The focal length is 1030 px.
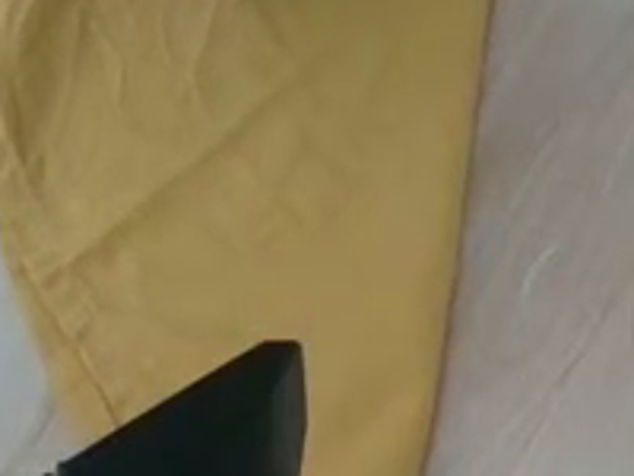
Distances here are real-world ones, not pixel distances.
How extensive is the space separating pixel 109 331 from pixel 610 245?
0.163 m

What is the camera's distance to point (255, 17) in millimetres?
388

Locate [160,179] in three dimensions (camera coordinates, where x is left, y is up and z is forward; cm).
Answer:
(5.3, 2.1, 36.9)

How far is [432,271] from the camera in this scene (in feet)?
1.029

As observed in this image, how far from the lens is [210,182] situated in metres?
0.361

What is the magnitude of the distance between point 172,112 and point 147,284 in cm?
6.8

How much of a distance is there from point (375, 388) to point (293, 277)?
0.049 metres

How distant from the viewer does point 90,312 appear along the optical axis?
1.158 feet

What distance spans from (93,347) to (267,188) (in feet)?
0.248

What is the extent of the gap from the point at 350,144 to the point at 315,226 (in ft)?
0.103

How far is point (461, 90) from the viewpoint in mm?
339

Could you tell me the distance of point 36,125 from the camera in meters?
0.398

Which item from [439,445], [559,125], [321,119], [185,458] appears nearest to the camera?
[185,458]

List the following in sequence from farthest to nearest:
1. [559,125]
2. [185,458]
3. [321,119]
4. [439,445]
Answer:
[321,119]
[559,125]
[439,445]
[185,458]

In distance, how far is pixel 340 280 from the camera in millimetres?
324

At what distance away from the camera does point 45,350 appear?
35.3 centimetres

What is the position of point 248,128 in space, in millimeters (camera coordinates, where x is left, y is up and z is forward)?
(22, 38, 365)

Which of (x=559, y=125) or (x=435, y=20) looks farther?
(x=435, y=20)

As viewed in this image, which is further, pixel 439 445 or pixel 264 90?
pixel 264 90

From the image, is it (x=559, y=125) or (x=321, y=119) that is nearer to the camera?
(x=559, y=125)

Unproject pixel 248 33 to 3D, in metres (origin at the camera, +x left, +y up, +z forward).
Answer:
(0.024, 0.076, 0.386)

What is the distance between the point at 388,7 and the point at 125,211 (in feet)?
0.382

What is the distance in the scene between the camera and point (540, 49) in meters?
0.342
